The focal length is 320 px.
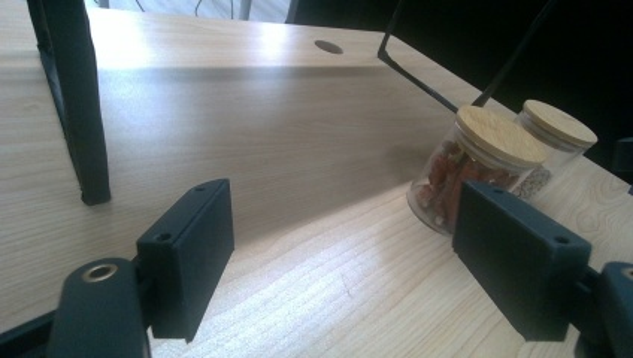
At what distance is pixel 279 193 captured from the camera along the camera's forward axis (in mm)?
241

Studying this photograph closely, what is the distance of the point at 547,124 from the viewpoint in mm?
275

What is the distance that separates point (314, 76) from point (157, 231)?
38.2 centimetres

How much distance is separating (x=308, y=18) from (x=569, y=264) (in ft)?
6.045

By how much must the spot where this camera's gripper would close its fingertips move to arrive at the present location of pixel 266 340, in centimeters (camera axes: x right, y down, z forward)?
(-3.5, 7.4, 4.7)

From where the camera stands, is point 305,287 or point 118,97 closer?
point 305,287

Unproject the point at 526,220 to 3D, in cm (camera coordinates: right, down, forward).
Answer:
(4.9, 1.0, 7.5)

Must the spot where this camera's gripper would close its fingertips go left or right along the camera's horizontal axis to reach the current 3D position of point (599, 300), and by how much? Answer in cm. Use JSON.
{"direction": "right", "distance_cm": 4.2}

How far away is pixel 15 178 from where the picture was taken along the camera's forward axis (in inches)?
7.33

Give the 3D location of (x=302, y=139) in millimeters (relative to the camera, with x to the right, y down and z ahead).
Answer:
(-12, -36, 303)

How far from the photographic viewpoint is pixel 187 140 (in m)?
0.254

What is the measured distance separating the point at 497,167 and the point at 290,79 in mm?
258

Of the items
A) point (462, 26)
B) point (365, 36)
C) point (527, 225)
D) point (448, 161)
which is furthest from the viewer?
point (462, 26)

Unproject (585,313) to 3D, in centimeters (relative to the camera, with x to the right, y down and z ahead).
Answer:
(5.3, 2.7, 6.3)

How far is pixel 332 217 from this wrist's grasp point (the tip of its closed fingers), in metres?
0.127

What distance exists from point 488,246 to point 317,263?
0.131 metres

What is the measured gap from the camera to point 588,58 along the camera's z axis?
0.613 metres

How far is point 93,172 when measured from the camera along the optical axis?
0.171m

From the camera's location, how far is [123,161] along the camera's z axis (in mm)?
219

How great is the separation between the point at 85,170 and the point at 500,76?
1.496 feet

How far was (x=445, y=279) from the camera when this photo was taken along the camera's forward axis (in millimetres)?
221

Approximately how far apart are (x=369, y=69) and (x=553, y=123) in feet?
0.928

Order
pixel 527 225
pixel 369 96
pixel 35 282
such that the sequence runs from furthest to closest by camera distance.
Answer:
pixel 369 96 → pixel 35 282 → pixel 527 225

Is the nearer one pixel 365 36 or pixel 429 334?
pixel 429 334

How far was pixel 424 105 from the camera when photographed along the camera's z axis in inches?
17.95

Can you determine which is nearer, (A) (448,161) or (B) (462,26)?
(A) (448,161)

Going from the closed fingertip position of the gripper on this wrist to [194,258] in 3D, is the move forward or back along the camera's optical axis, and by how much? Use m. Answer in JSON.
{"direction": "back", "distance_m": 0.040}
